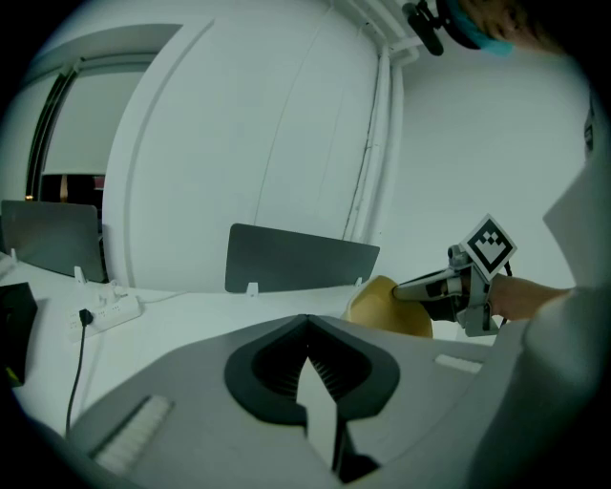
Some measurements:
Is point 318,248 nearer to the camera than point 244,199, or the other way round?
point 244,199
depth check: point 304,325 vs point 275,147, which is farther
point 275,147
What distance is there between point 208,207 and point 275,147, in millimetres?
337 millimetres
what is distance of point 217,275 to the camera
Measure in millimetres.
507 millimetres
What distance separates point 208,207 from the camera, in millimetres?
435 millimetres
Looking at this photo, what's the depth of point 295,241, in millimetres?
513 millimetres
